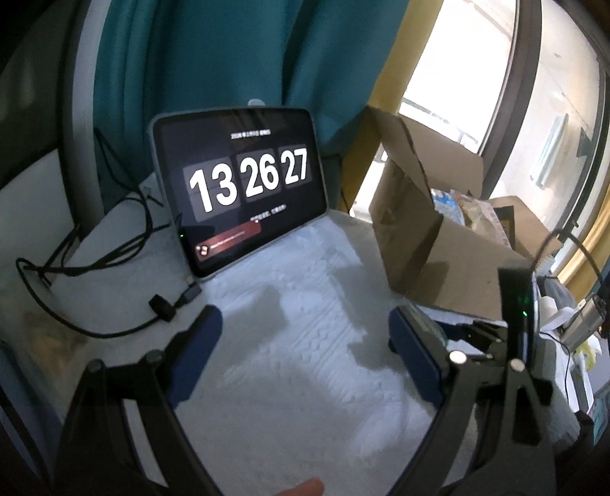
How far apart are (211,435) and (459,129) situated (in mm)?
2595

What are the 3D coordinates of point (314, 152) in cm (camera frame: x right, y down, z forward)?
(1.7, -15.0, 34.5)

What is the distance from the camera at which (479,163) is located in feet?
1.395

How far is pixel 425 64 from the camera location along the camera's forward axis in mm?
1294

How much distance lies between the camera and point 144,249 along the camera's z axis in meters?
0.239

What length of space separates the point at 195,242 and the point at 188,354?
6.72 inches

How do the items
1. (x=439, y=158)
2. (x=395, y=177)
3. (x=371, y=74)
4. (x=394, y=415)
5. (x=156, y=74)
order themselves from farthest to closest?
(x=439, y=158) → (x=395, y=177) → (x=371, y=74) → (x=156, y=74) → (x=394, y=415)

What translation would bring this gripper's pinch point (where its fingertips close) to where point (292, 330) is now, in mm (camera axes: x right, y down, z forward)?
(-11, 48, 94)

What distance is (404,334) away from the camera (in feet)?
0.296

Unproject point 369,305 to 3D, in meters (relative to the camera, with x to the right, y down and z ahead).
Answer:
(0.082, 0.071, 0.277)

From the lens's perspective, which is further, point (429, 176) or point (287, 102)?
point (429, 176)

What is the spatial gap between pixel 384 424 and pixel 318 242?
0.257 m

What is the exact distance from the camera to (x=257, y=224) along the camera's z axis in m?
0.285

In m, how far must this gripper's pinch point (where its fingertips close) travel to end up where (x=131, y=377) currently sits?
0.097

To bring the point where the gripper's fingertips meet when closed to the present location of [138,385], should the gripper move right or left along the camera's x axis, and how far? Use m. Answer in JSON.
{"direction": "left", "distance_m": 0.053}

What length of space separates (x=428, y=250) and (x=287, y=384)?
206 millimetres

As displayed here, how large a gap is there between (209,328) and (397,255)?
28.1 centimetres

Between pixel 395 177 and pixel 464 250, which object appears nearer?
pixel 464 250

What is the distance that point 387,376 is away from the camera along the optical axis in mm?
205

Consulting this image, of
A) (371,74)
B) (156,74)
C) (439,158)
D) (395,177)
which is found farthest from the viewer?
(439,158)

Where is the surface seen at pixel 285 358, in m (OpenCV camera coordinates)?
(-0.016, 0.102, 0.199)

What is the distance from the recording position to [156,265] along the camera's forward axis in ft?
0.753

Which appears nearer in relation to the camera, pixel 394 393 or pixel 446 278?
pixel 394 393

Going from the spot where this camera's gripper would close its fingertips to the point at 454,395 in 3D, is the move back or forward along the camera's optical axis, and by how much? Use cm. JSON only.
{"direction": "back", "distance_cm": 8.1}

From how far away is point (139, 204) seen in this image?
28.9 cm

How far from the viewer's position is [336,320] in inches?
9.76

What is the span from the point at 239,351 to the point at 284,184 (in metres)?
0.219
